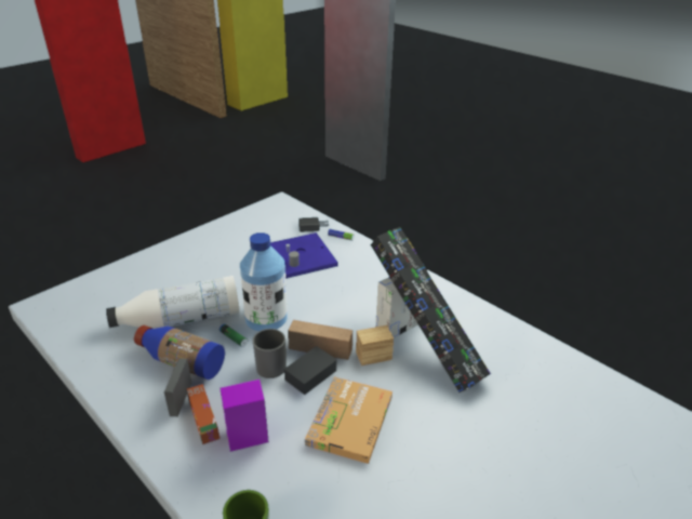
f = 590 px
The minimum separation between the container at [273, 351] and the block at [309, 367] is 0.9 cm.
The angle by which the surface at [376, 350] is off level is 90 degrees.
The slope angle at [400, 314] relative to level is 90 degrees.
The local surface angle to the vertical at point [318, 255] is 90 degrees.
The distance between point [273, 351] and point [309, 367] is 5.6 cm.
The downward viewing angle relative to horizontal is 34 degrees.
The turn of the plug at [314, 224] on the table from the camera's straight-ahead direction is 82 degrees.
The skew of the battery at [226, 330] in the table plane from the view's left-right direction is 42 degrees.
